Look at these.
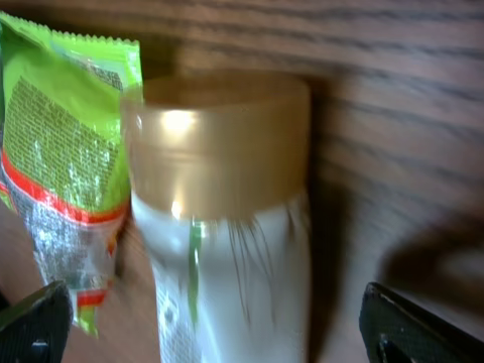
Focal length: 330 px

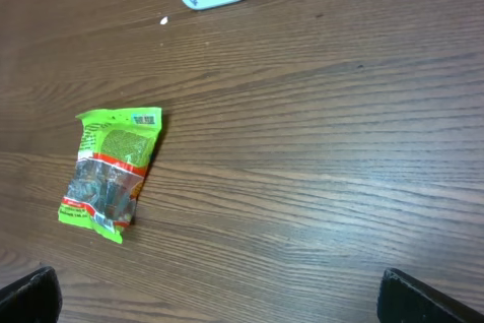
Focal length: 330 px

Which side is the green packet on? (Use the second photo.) left
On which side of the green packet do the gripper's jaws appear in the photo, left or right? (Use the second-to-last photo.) right
